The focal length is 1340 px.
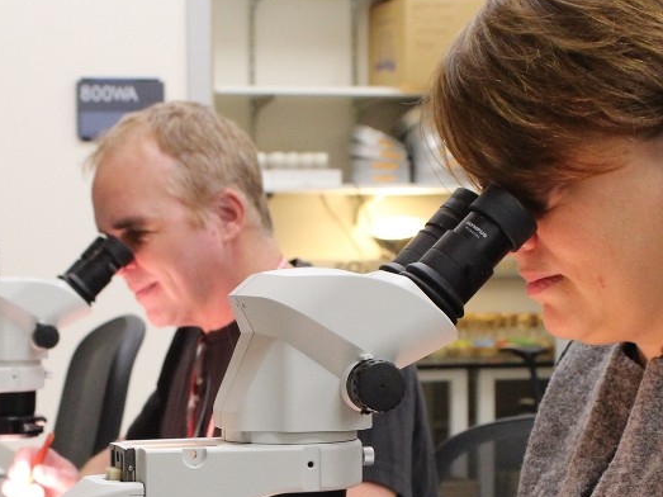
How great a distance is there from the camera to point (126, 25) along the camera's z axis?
11.9 ft

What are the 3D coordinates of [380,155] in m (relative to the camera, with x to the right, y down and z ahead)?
(0.15, -0.29, 4.17)

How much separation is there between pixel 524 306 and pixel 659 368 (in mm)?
3529

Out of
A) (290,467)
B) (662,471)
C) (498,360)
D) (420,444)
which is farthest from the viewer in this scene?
(498,360)

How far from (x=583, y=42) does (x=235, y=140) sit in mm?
995

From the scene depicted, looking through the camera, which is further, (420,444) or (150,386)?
(150,386)

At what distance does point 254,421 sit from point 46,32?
2.98 m

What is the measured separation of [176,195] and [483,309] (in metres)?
2.82

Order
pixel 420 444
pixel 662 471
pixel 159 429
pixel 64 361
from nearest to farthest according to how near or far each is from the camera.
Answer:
pixel 662 471, pixel 420 444, pixel 159 429, pixel 64 361

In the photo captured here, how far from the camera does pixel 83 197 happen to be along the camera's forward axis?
141 inches

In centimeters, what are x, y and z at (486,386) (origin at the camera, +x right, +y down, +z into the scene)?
(50, 45, 439)

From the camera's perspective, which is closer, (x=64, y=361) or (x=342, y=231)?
(x=64, y=361)

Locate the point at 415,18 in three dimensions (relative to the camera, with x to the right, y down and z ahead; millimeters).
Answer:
(249, -686, 4029)

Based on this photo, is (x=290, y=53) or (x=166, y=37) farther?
(x=290, y=53)

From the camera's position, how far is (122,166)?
1.82 meters

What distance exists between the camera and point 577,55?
3.02 ft

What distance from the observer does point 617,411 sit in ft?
3.73

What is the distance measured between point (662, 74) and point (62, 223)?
281cm

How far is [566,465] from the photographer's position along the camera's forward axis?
1.21 meters

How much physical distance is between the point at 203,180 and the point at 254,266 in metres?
0.14

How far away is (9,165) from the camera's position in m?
3.55

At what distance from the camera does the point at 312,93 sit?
4.04 m

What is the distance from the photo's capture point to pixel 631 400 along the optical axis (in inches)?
44.4
